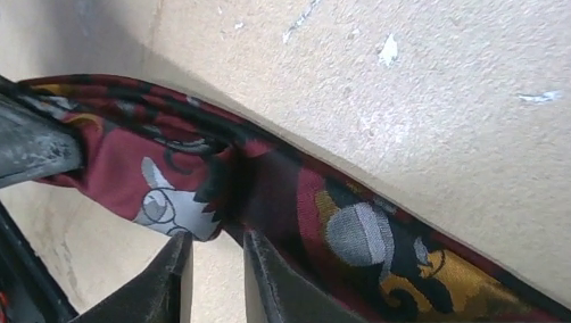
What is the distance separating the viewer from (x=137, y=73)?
203mm

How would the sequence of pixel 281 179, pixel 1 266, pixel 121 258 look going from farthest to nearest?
pixel 1 266 → pixel 121 258 → pixel 281 179

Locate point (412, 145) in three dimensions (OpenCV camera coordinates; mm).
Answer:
(32, -4, 134)

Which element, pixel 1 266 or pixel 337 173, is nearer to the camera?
pixel 337 173

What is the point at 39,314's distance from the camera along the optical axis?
30.4cm

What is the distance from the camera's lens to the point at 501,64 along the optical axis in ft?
0.385

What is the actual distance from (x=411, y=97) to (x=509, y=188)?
0.032 meters

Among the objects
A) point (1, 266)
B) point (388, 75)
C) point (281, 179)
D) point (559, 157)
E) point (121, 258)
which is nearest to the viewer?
point (559, 157)

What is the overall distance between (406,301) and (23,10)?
24.6 centimetres

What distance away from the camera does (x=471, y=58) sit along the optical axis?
0.397 feet

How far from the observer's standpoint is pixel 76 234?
0.271m

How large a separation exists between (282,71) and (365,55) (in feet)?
0.094

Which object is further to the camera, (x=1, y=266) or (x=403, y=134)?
(x=1, y=266)

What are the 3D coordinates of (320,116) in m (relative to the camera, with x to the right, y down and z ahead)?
(0.010, -0.013, 0.150)

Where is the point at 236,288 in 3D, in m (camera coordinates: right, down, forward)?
(-0.020, 0.050, 0.190)

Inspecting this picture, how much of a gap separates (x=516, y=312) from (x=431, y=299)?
19mm

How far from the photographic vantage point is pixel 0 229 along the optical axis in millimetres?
339

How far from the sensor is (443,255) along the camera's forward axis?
0.408 feet

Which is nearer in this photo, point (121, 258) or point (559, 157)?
point (559, 157)

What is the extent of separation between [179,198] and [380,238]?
0.212 feet

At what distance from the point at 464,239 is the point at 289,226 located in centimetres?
4.9

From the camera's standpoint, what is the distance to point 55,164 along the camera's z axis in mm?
175

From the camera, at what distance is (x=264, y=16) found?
0.510ft
